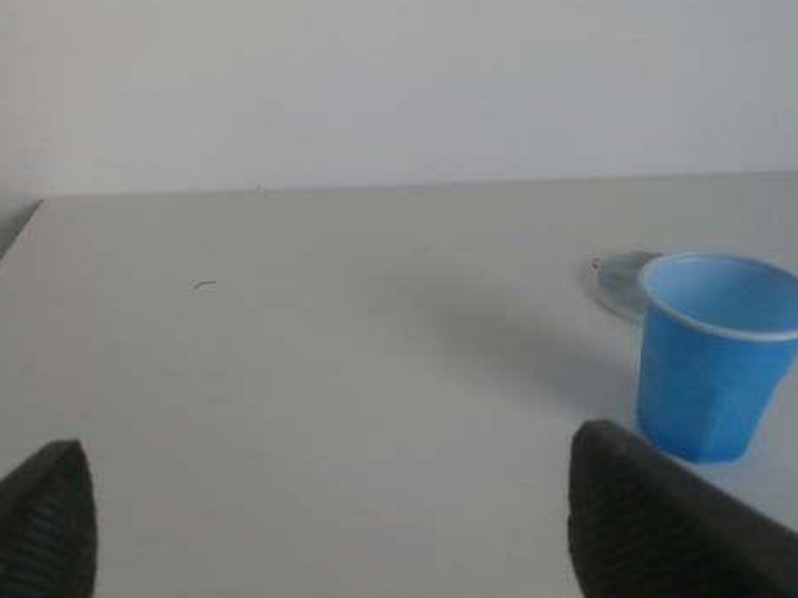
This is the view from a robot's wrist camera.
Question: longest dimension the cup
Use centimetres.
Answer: Roughly 9.2 cm.

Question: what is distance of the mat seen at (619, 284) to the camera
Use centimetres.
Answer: Roughly 48.9 cm.

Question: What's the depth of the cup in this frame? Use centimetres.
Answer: Roughly 31.5 cm.

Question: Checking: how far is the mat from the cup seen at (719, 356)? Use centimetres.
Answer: Roughly 17.9 cm.

